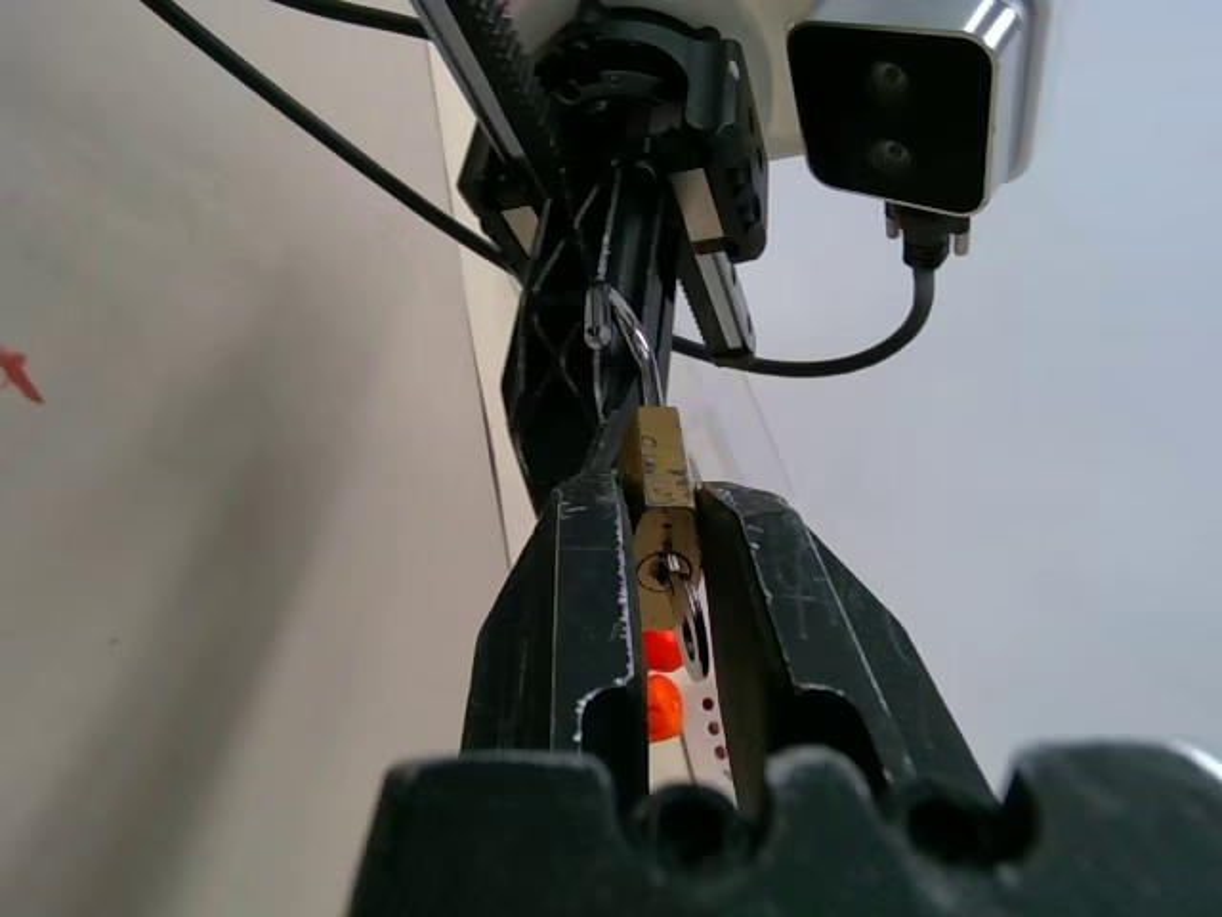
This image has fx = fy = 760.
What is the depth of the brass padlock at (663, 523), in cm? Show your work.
Physical size ≈ 3.1 cm
Endpoints: (646, 407), (679, 626)
Apparent size = √((679 − 646)² + (626 − 407)²) = 221 px
Depth = focal length × physical size / apparent size = 760 × 3.1 / 221 = 10.7 cm
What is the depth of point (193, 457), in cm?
21.2
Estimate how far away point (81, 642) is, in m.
0.168
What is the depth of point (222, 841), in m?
0.184
